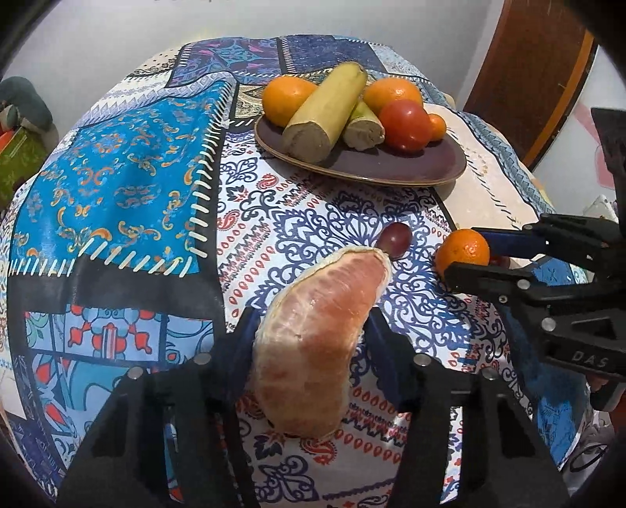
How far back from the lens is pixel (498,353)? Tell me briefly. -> It's about 106 mm away.
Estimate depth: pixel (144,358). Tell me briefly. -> 87 mm or so.
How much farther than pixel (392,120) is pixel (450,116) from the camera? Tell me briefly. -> That's about 111 mm.
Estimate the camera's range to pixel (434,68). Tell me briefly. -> 1253 mm, roughly.
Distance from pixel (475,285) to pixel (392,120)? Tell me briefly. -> About 141 mm, straight-line.
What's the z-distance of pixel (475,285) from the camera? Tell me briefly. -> That's 104 mm.
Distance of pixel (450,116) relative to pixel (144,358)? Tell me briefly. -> 433 mm
